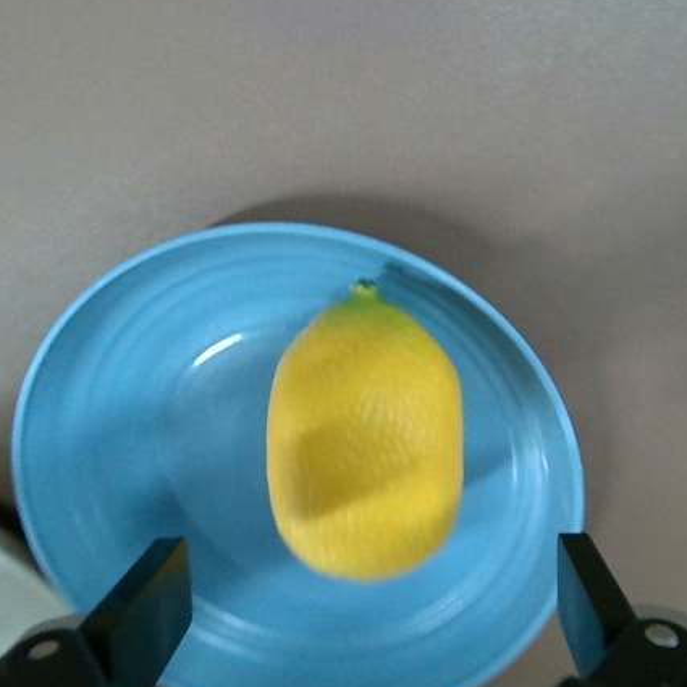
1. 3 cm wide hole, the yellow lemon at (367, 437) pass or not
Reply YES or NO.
NO
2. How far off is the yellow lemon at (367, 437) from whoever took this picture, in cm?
17.5 cm
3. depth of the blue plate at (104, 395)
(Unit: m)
0.228 m
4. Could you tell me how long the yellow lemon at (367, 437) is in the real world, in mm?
91 mm
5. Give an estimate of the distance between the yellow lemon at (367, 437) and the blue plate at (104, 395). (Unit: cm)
11.4 cm
